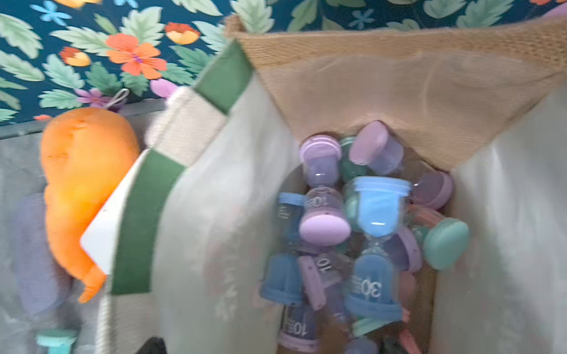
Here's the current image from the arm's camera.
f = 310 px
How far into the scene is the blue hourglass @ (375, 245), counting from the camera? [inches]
10.7 in
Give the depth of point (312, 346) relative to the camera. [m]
0.307 m
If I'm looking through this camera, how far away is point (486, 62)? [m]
0.163 m
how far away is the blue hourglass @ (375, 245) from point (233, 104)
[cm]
16.8 cm
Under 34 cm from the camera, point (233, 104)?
yes
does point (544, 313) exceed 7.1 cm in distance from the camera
yes
